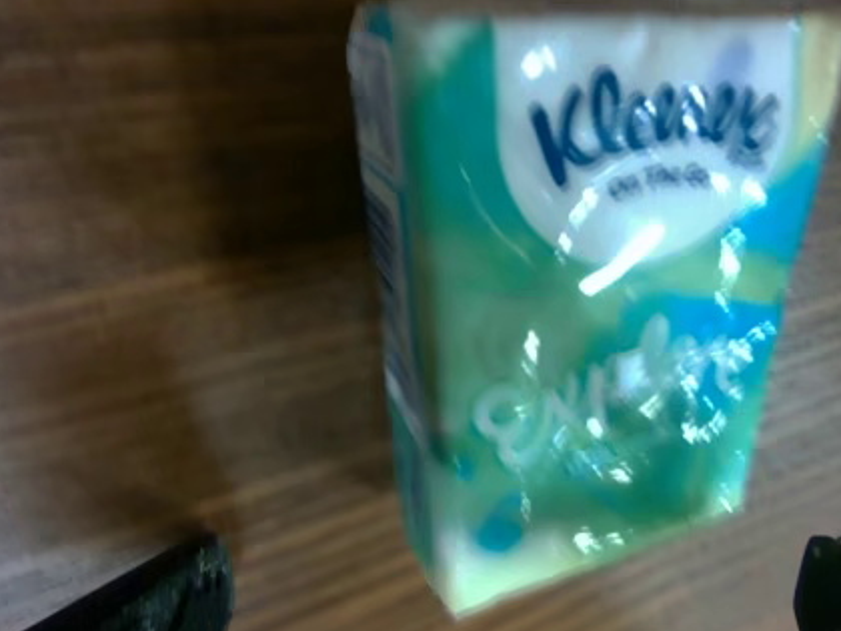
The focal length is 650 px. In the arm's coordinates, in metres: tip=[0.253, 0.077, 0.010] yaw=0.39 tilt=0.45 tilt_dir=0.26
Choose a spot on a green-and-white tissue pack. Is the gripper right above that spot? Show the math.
Green-and-white tissue pack: at (593, 139)
Where the gripper would land: (513, 566)
Gap right in the image ~ 0.005 m
Gap up in the image ~ 0.062 m
Image right, in the arm's axes = (cos(yaw), sin(yaw)) = (cos(0.39), sin(0.39)) = (0.925, 0.380)
Image up, in the arm's axes = (-sin(yaw), cos(yaw)) = (-0.380, 0.925)
Move = gap right * image right + gap up * image up = 0.005 * (0.925, 0.380) + 0.062 * (-0.380, 0.925) = (-0.019, 0.059) m
Target = tip + move = (0.253, 0.077) + (-0.019, 0.059) = (0.234, 0.136) m
Length of the move = sqrt((-0.019)**2 + 0.059**2) = 0.062 m
Lined up (within 0.02 m)? 0.062 >= 0.02, so no
